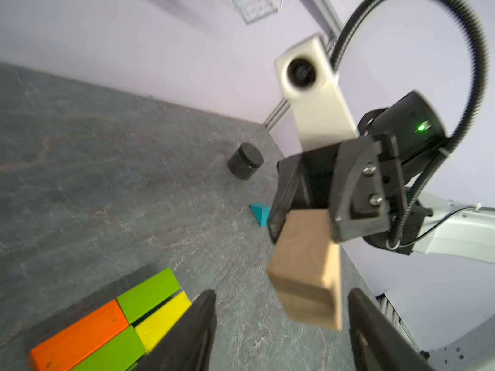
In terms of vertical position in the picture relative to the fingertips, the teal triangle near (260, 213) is further up.
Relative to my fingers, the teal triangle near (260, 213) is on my left.
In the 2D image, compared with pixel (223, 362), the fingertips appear higher.
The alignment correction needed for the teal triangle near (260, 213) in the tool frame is 1.5 inches to the left and 7.2 inches down.
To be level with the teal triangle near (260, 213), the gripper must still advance 12.9 inches.
